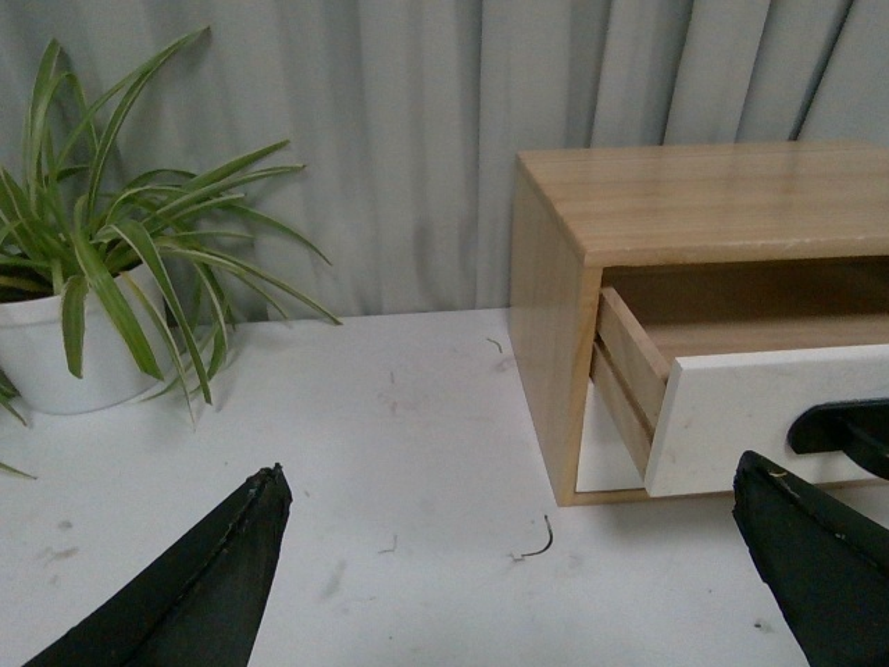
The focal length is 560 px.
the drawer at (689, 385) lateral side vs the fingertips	right
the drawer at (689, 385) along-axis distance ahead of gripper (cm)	11.9
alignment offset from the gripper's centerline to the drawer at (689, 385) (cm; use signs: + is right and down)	[9.7, 6.6]
